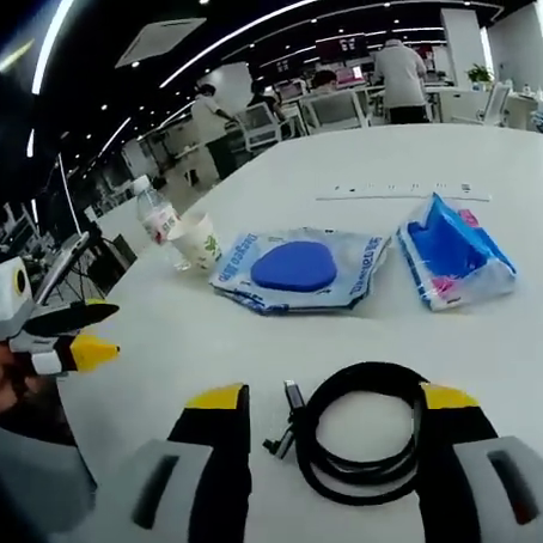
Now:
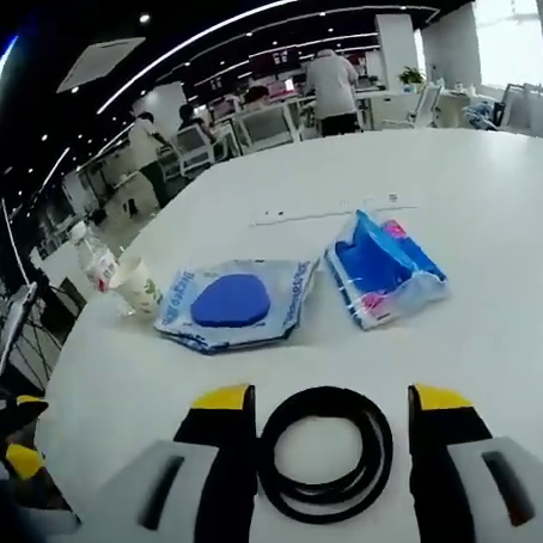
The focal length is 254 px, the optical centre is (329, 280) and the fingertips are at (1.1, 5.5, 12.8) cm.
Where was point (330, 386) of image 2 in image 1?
[388, 363]
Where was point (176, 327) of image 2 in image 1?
[233, 284]
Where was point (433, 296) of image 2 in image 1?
[502, 288]
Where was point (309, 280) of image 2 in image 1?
[380, 255]
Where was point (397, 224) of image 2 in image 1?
[471, 214]
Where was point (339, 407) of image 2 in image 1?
[392, 385]
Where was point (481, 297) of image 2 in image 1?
out of view
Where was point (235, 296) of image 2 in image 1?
[299, 261]
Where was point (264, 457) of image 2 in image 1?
[305, 429]
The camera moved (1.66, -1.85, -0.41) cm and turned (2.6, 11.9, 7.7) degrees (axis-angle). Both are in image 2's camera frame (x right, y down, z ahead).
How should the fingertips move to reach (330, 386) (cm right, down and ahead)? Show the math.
In image 1: (388, 363)
Lens distortion: too large to triangulate
Estimated depth ≈ 19.3 cm
Right of the camera ≈ 0.1 cm
Down from the camera ≈ 8.6 cm
Offset = (right, down, depth) - fingertips = (0.1, 8.6, 19.3) - (1.1, 5.5, 12.8) = (-1.0, 3.1, 6.5) cm
Between the fingers? no
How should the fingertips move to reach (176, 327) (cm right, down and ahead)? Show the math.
In image 1: (233, 284)
Lens distortion: too large to triangulate
Estimated depth ≈ 26.8 cm
Right of the camera ≈ -18.9 cm
Down from the camera ≈ 5.7 cm
Offset = (right, down, depth) - fingertips = (-18.9, 5.7, 26.8) - (1.1, 5.5, 12.8) = (-20.0, 0.2, 14.0) cm
Between the fingers? no
